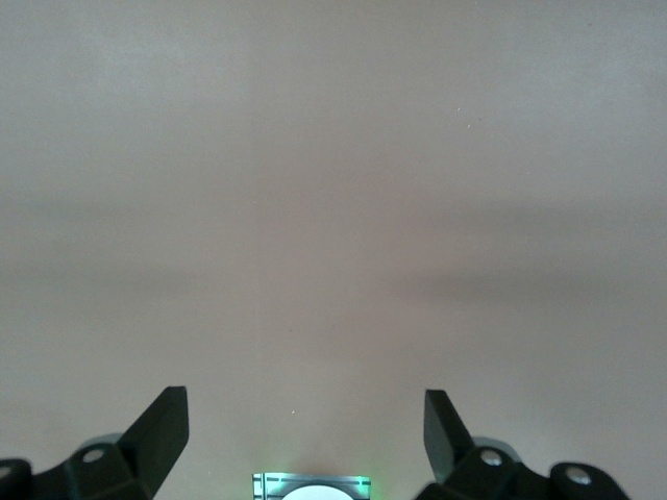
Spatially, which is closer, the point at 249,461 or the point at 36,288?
the point at 36,288

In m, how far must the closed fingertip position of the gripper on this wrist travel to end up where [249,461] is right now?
0.58

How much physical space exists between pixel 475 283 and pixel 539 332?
124mm

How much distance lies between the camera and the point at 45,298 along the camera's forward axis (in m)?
0.57

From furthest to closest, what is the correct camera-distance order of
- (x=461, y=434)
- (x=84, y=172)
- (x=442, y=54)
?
(x=84, y=172) > (x=442, y=54) > (x=461, y=434)

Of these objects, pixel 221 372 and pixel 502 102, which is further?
pixel 221 372

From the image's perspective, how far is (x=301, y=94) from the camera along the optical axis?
478 millimetres

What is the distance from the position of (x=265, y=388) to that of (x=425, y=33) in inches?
20.61

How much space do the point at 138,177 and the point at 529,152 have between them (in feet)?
1.62

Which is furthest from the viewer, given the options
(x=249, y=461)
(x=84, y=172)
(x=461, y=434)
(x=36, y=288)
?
(x=249, y=461)

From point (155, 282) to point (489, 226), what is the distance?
45.7 cm

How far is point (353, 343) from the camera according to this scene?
1.907 ft

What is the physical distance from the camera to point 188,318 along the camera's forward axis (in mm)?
575

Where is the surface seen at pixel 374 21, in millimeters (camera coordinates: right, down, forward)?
(43, -260, 452)

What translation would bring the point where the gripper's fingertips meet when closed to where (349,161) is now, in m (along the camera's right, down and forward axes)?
(0.028, -0.171, 0.337)

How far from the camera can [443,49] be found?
45.9 centimetres

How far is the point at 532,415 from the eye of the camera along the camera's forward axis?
61.4cm

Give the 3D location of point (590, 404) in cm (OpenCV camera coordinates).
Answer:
(38.5, 23.2, 60.5)

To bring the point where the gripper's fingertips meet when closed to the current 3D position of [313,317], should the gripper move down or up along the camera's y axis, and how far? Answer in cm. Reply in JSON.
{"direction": "down", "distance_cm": 3.3}

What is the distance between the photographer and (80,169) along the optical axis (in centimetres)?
51.1

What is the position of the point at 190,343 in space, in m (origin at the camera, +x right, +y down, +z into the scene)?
(-0.213, 0.134, 0.587)

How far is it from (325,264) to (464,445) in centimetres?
43.5

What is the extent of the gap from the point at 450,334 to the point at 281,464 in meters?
0.35

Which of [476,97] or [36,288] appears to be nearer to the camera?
[476,97]

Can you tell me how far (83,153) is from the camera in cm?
50.4

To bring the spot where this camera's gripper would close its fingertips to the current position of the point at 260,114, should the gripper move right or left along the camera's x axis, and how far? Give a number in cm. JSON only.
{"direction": "left", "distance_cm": 8.1}

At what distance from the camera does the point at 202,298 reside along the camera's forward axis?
0.56 meters
